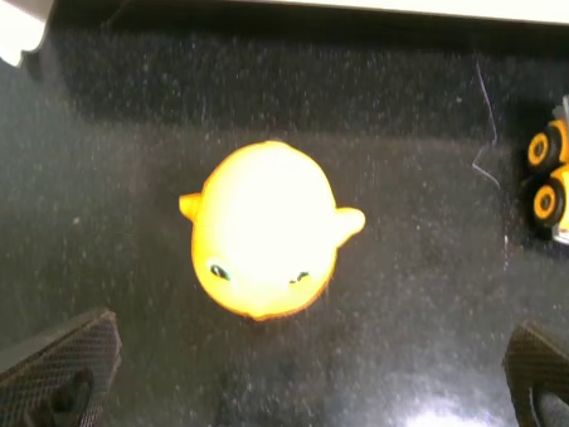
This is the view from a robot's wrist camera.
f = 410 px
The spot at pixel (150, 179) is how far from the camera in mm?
It's 306 mm away.
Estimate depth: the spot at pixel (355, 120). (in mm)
About 323 mm.
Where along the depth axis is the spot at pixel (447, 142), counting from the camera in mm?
Estimated at 314 mm.
